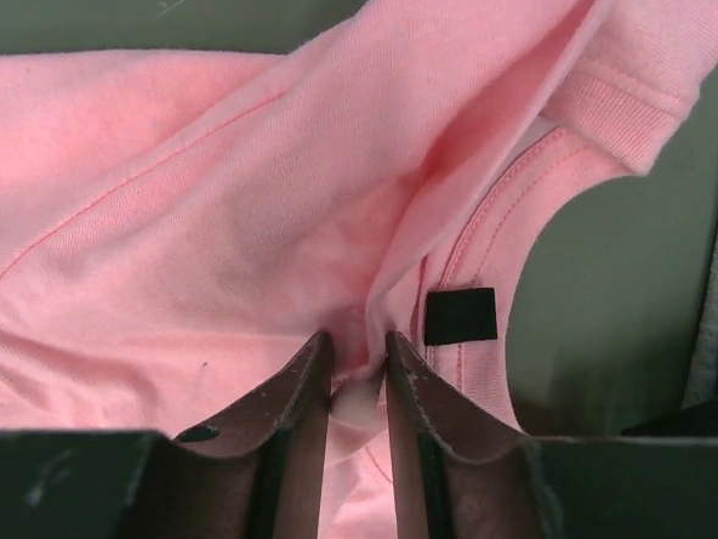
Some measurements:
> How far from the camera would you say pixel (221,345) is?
141 mm.
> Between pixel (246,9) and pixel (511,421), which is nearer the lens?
Pixel (246,9).
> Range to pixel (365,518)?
175 mm.
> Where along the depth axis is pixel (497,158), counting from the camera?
112 mm.
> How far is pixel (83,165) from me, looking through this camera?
127 mm.
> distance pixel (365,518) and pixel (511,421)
68 mm.
